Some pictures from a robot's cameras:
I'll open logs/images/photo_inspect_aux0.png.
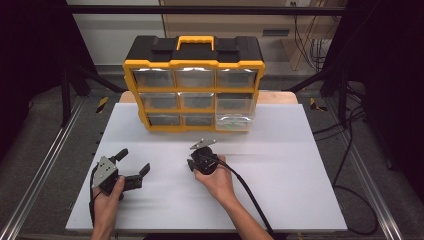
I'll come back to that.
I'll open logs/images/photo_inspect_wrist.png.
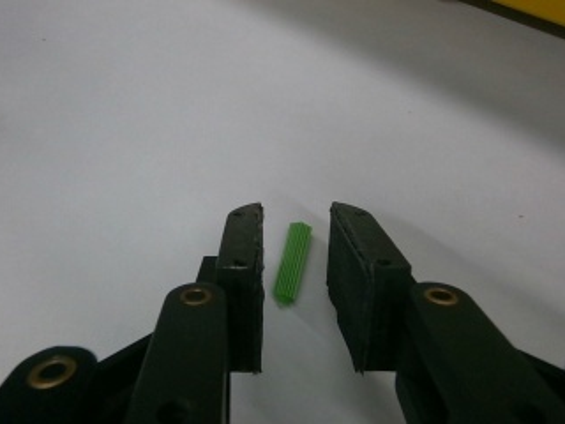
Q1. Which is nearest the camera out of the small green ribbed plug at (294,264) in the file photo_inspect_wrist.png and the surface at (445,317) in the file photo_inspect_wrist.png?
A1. The surface at (445,317) in the file photo_inspect_wrist.png.

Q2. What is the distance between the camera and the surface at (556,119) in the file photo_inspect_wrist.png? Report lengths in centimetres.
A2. About 13.7 cm.

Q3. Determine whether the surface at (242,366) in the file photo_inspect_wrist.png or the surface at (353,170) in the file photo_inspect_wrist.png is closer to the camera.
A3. The surface at (242,366) in the file photo_inspect_wrist.png.

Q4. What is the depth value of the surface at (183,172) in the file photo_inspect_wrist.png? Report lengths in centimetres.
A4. About 13.7 cm.

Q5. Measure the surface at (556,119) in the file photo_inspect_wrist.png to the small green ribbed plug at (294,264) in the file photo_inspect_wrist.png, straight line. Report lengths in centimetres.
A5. About 10.6 cm.

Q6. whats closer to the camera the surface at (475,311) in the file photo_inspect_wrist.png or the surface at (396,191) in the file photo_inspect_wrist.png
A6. The surface at (475,311) in the file photo_inspect_wrist.png.

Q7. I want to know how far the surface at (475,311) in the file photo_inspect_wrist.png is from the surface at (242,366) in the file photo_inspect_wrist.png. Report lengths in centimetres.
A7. About 4.4 cm.

